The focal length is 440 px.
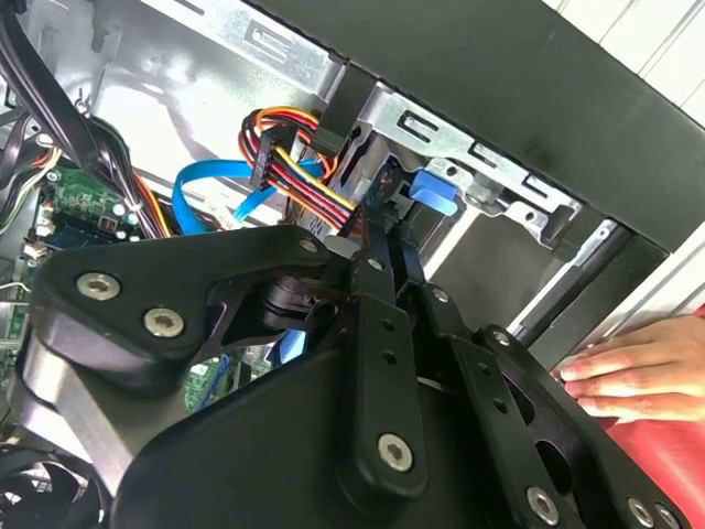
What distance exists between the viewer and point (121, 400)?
6.8 cm

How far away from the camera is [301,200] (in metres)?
0.162

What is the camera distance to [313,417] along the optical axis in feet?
0.238

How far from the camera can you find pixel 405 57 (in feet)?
0.376

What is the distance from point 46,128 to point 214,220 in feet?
0.494

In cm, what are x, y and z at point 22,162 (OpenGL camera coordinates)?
(-18.0, 5.4, -23.6)

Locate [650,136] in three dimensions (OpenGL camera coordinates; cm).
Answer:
(9.1, 3.8, -13.1)

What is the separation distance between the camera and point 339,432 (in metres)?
0.069

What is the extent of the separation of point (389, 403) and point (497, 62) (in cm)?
9.5

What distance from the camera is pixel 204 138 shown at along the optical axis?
29.3 cm

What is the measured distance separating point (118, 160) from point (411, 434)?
0.701 ft

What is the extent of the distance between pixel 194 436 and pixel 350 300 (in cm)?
4.9

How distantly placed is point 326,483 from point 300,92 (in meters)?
0.263

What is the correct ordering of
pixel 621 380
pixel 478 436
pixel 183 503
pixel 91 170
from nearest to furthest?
pixel 183 503, pixel 478 436, pixel 91 170, pixel 621 380

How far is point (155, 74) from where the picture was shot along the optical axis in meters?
0.270

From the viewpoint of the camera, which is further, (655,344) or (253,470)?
(655,344)

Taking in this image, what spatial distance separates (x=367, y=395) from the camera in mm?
72

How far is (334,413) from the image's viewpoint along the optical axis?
7.5 centimetres

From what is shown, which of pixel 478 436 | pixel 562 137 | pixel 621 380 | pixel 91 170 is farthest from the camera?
pixel 621 380

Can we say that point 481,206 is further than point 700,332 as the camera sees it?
No

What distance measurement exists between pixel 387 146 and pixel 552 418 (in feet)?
0.335

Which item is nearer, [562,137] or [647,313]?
[562,137]

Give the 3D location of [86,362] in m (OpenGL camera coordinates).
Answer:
(-0.041, -0.016, -0.067)
